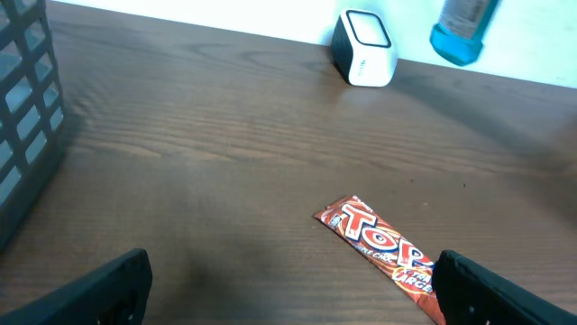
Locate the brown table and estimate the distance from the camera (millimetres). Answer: [226, 153], 325 mm
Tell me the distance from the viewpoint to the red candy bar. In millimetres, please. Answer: 264 mm
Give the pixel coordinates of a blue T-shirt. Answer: blue T-shirt not found
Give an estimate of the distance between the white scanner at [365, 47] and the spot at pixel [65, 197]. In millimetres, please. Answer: 437 mm
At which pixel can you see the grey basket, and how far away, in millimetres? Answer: [22, 118], 189 mm
